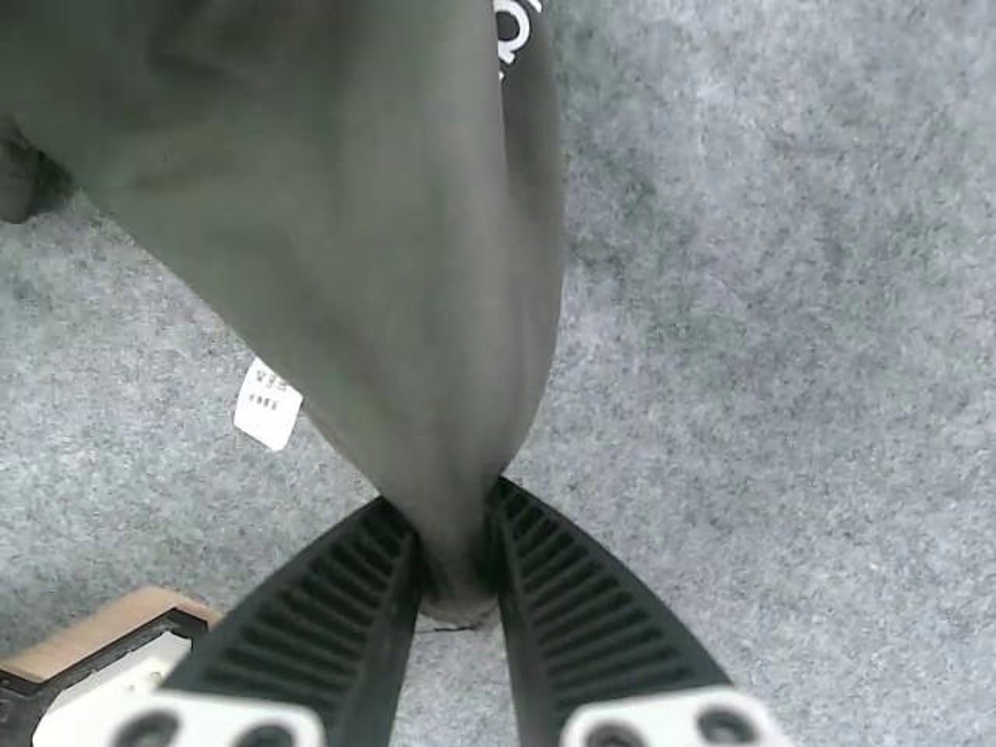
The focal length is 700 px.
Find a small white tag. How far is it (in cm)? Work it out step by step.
Location: (268, 405)
Endpoints: (239, 391), (295, 419)
Span in pixels = sqrt((295 - 239)^2 + (419 - 391)^2) = 63 px
True span: about 2.0 cm
Distance from the camera = focal length * true span / span in pixels = 700 * 2.0 / 63 = 22.2 cm
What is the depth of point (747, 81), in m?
0.22
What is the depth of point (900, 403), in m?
0.26
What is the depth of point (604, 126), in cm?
22.4
